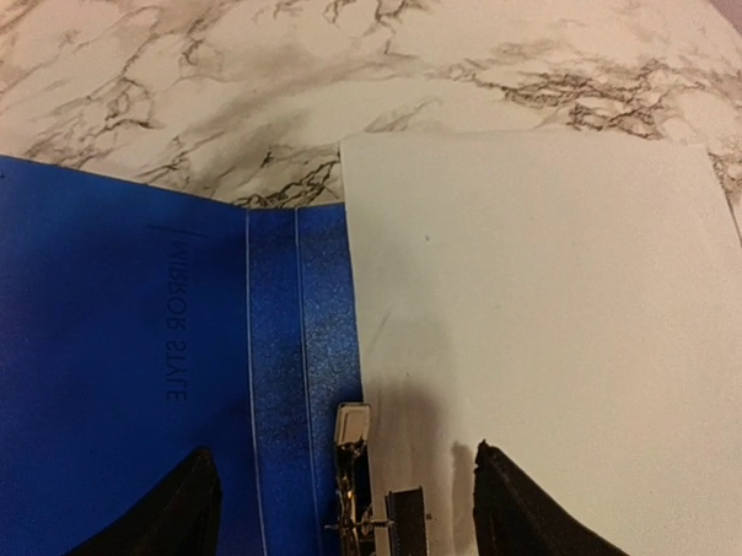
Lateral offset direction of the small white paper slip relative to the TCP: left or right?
The small white paper slip is positioned to the gripper's right.
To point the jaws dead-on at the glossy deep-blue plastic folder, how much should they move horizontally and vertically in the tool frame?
To center the glossy deep-blue plastic folder on the tool axis, the gripper moves 6.4 cm left and 1.8 cm up.
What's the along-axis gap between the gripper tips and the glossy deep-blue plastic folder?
Along the tool axis, the glossy deep-blue plastic folder sits beyond the tool tip by 3.7 cm.
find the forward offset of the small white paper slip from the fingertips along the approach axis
Ignoring sideways offset, the small white paper slip is ahead of the fingertips along the tool axis by 7.5 cm.
